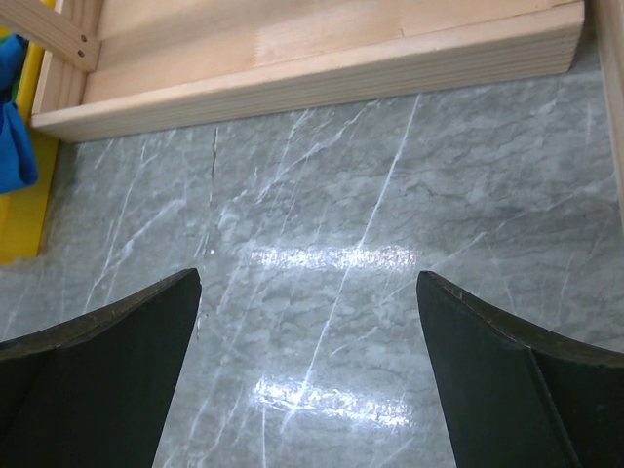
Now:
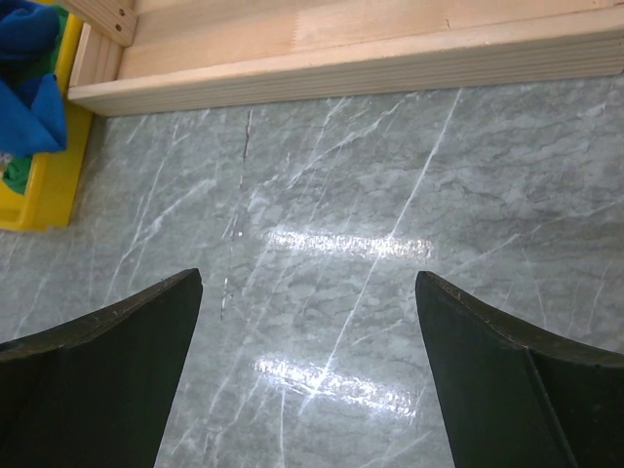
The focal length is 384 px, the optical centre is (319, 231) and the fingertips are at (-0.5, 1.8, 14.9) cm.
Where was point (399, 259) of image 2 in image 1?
[370, 265]
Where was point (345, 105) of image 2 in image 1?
[309, 117]
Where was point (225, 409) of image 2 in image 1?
[206, 434]
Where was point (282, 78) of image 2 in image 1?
[244, 93]
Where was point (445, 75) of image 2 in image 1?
[402, 82]
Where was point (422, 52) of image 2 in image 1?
[378, 60]
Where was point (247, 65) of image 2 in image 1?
[209, 83]
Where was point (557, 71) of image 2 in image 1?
[508, 72]
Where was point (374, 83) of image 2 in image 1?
[336, 93]
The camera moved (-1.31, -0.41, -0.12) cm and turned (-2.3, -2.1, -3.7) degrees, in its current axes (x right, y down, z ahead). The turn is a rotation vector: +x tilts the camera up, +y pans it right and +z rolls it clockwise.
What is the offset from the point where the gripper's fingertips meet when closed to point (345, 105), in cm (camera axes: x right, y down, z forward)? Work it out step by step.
In image 1: (309, 117)
Lens distortion: small
Without the rotation = (309, 117) rotated by (2.3, 2.1, 3.7) degrees = (331, 100)
Disparity in x = 331 - 345 = -14 px
Pixels from centre = 331 - 319 = 12 px
Depth = (focal length * move right - pixels from centre * move ahead) / disparity = (384 * (-1.31) - 12 * (-0.12)) / (-14) = (-503.04 - (-1.44)) / (-14) = -501.6 / (-14) = 35.8 cm
Right of the camera = (x - centre x) * depth / focal length = (345 - 319) * 35.8 / 384 = 2.4 cm
Down from the camera = (y - centre y) * depth / focal length = (105 - 231) * 35.8 / 384 = -11.7 cm
Offset = (right, down, depth) - fingertips = (2.4, -11.7, 35.8) - (-0.5, 1.8, 14.9) = (2.9, -13.5, 20.9) cm
Between the fingers? no
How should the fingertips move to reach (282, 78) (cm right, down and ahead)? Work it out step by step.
In image 1: (244, 93)
Lens distortion: small
Without the rotation = (244, 93) rotated by (2.3, 2.1, 3.7) degrees = (267, 72)
Disparity in x = 267 - 282 = -15 px
Pixels from centre = 267 - 319 = -52 px
Depth = (focal length * move right - pixels from centre * move ahead) / disparity = (384 * (-1.31) - (-52) * (-0.12)) / (-15) = (-503.04 - 6.24) / (-15) = -509.28 / (-15) = 34.0 cm
Right of the camera = (x - centre x) * depth / focal length = (282 - 319) * 34.0 / 384 = -3.3 cm
Down from the camera = (y - centre y) * depth / focal length = (78 - 231) * 34.0 / 384 = -13.5 cm
Offset = (right, down, depth) - fingertips = (-3.3, -13.5, 34.0) - (-0.5, 1.8, 14.9) = (-2.8, -15.3, 19.1) cm
Between the fingers? no
